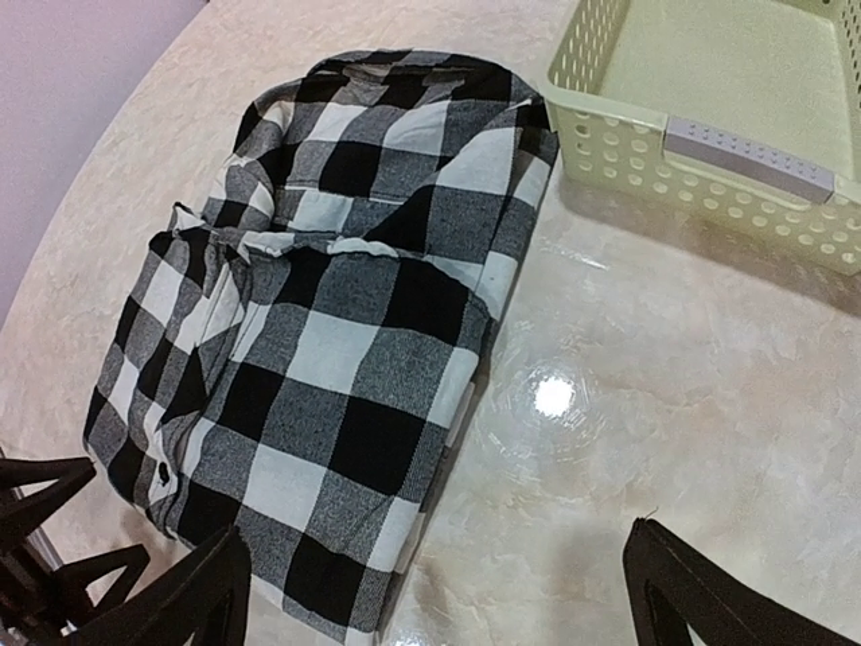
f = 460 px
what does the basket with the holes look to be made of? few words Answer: Pale, perforated plastic
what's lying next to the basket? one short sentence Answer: A black and white checked shirt is lying next to the basket.
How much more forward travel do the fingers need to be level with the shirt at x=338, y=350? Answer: Approx. 135 millimetres.
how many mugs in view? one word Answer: Zero
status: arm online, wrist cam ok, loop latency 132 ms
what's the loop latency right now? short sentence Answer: The loop latency is 132 ms.
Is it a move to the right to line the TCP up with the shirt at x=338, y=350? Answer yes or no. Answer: no
